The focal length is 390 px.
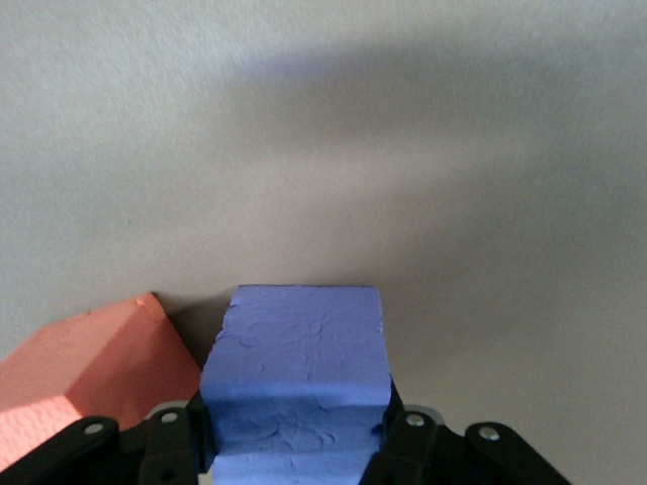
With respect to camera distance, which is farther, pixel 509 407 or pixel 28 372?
pixel 509 407

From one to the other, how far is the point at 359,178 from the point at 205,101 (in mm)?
61

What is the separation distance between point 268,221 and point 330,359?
59 millimetres

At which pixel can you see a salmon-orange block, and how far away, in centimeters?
(92, 368), 12.4 centimeters

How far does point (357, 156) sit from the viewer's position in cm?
14.5

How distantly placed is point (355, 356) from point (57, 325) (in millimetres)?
135

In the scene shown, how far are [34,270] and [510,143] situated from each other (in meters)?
0.197

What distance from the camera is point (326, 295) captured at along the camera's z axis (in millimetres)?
160

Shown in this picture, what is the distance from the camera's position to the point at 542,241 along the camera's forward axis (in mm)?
159

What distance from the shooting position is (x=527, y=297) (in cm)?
16.9

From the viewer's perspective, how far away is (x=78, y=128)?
0.141 m

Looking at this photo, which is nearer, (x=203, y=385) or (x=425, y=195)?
(x=203, y=385)

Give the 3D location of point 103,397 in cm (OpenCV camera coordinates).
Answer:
(-7.1, 4.8, 12.4)

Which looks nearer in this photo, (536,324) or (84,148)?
(84,148)

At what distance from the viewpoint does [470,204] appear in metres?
0.152

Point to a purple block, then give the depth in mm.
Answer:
(298, 354), 129 mm

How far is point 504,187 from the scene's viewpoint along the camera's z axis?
0.491 feet

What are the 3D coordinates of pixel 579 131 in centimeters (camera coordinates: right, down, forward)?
(9.2, -4.2, 14.1)

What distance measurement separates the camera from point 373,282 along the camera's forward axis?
16.6cm
